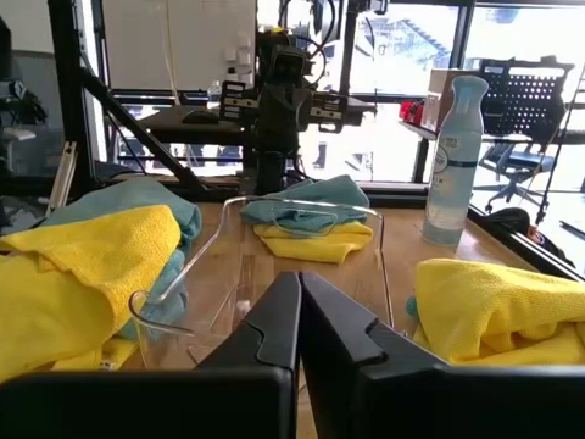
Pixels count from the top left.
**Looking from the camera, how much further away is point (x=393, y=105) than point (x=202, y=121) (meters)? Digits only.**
2.30

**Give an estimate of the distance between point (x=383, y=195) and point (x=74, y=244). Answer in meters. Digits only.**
0.60

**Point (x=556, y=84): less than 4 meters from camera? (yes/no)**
yes

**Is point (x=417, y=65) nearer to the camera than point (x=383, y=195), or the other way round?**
point (x=383, y=195)

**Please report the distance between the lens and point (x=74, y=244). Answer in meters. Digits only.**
0.37

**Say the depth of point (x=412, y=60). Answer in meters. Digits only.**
3.64

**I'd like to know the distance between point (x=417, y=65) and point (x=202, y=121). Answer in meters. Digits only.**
2.92

